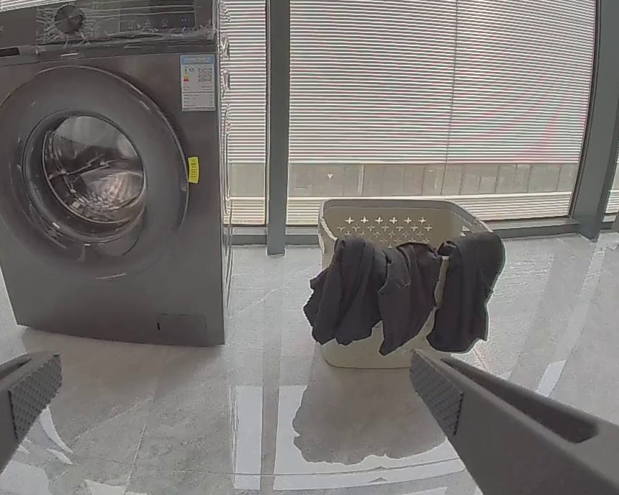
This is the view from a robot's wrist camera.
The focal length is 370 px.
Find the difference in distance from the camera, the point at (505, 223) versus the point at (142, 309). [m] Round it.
0.82
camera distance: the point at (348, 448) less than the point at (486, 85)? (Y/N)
Y
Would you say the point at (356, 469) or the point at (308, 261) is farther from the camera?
point at (308, 261)
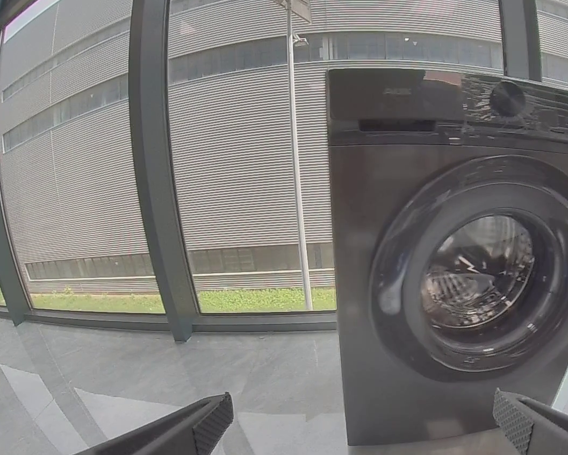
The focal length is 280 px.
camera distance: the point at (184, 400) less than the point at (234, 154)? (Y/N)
Y
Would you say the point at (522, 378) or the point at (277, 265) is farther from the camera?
point at (277, 265)
